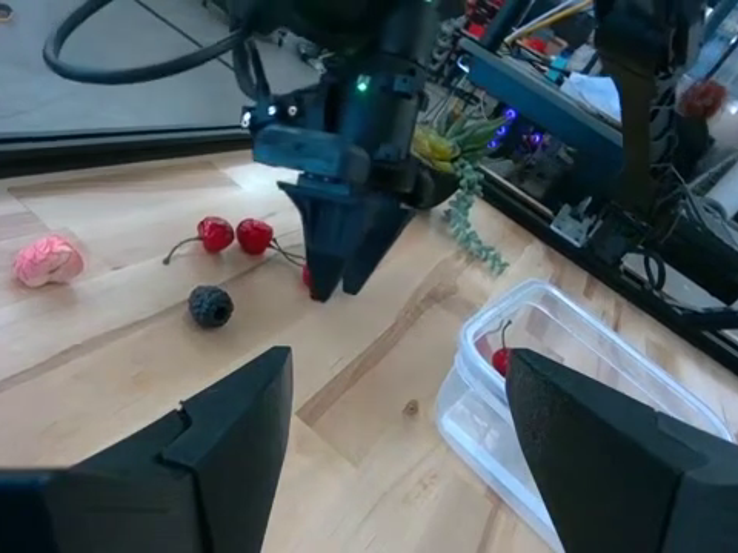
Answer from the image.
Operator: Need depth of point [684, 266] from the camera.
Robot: 81.6cm.
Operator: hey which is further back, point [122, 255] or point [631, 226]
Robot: Point [631, 226].
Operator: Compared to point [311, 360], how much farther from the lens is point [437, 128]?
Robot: 28.1cm.
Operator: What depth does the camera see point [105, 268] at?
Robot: 28.1cm.
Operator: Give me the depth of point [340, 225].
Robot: 27.8cm.
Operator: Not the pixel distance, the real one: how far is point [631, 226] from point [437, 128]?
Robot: 31.4cm.
